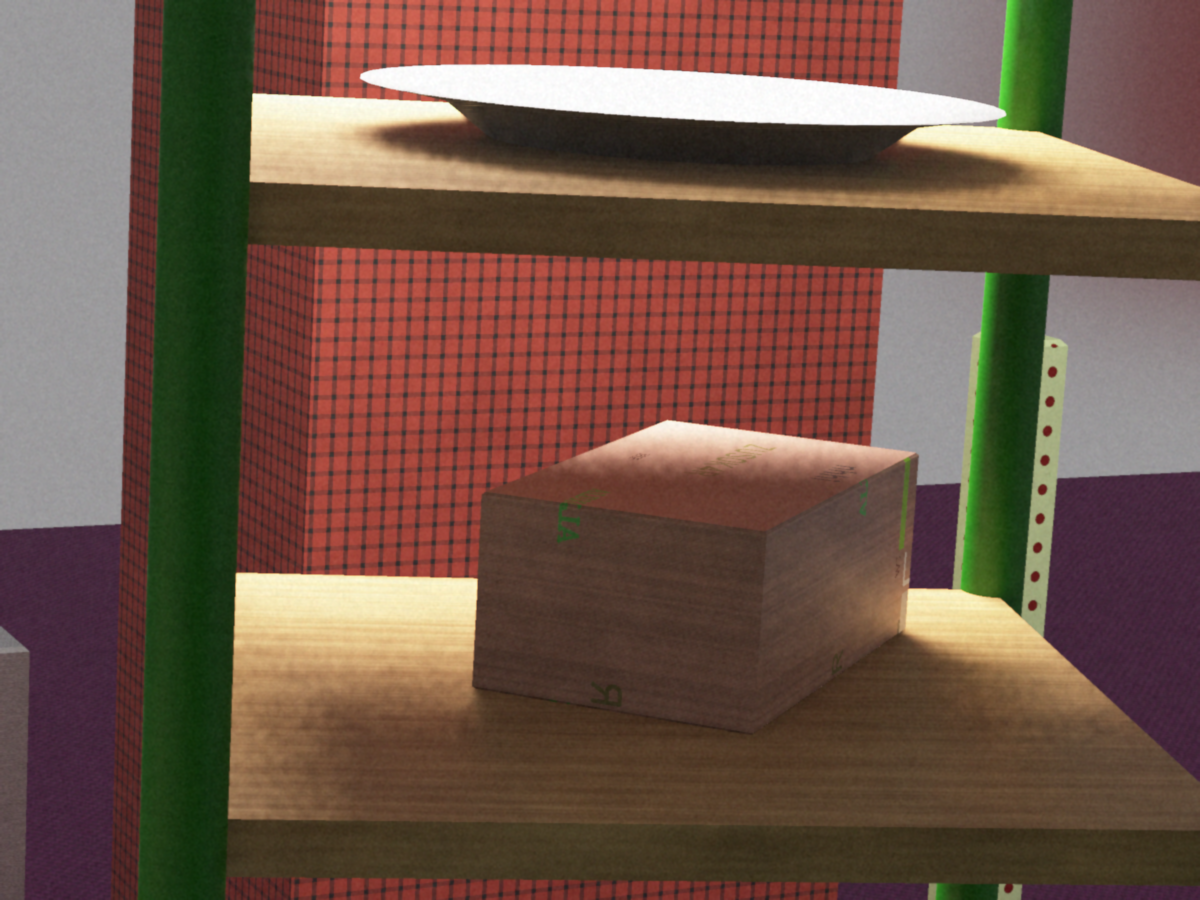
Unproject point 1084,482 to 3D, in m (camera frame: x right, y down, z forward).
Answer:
(0.991, 0.066, 6.258)

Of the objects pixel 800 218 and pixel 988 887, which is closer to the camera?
pixel 800 218

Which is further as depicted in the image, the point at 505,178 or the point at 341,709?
the point at 341,709

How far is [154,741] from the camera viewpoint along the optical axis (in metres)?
0.71

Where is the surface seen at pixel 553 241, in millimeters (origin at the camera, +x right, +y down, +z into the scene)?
(-11, -48, 711)

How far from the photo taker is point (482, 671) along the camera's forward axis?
851 millimetres

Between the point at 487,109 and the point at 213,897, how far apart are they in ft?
0.74

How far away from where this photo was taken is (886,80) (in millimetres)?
2092

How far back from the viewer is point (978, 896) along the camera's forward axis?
1.02m

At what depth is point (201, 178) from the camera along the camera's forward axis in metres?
0.69

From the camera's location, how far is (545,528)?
0.84 m

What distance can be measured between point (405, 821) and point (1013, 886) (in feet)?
4.93

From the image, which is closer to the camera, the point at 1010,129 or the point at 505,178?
the point at 505,178

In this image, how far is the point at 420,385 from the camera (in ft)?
6.49

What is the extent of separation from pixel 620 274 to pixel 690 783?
1.27 m

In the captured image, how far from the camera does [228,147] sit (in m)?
0.69

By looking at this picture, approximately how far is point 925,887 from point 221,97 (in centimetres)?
309.1
